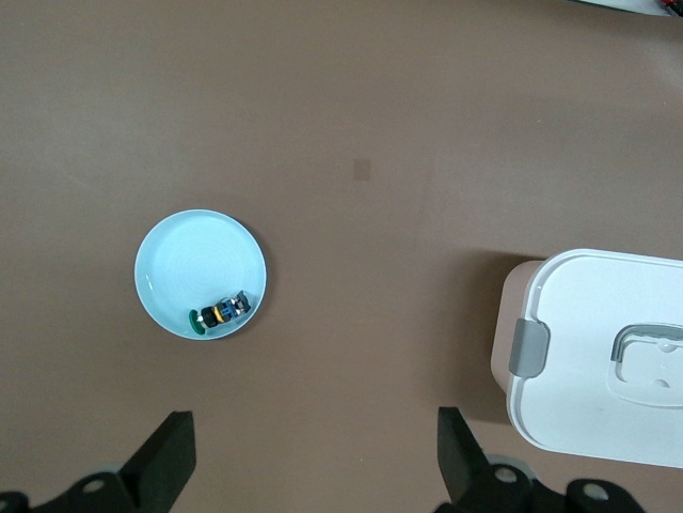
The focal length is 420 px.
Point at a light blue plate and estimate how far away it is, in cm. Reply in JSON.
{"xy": [197, 257], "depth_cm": 59.4}
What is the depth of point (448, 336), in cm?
61.2
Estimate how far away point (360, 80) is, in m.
0.581
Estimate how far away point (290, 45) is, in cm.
57.6
